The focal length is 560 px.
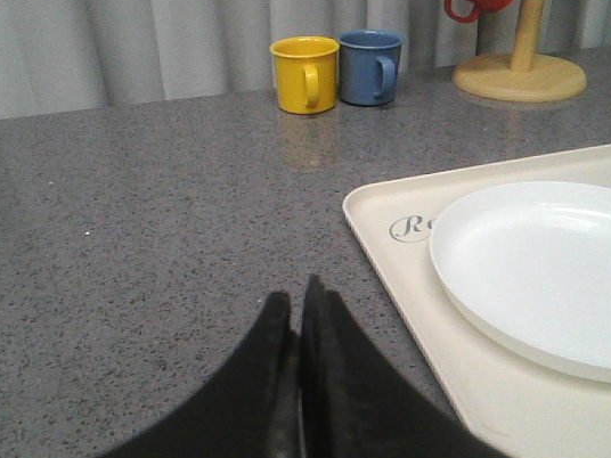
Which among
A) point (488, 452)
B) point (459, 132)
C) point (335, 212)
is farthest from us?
point (459, 132)

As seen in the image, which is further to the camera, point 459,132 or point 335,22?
point 335,22

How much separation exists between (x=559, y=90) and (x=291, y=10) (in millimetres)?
315

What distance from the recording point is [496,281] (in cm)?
35.4

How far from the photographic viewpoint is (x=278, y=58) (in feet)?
1.92

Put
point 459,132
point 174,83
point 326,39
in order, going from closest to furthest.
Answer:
point 459,132 → point 326,39 → point 174,83

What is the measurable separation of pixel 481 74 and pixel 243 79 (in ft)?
0.95

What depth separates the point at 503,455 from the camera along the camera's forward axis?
6.5 centimetres

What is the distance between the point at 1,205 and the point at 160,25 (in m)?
0.27

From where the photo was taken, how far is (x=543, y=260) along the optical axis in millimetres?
370

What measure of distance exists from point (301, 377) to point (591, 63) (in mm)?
742

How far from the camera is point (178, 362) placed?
0.31 metres

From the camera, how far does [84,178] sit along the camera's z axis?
506mm

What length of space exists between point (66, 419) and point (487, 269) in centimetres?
25.9

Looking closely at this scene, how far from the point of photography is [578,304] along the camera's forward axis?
1.095 ft

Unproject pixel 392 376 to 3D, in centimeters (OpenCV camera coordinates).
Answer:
(1.3, 2.2, 8.4)

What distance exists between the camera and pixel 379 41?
0.63m

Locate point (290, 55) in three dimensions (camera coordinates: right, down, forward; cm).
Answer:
(-1.6, -18.0, 57.3)

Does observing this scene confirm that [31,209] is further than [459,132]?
No

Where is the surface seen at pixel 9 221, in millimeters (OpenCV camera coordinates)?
(-235, -6, 449)

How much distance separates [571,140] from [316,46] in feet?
0.93

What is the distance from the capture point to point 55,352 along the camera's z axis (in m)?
0.32

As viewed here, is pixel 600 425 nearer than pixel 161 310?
Yes
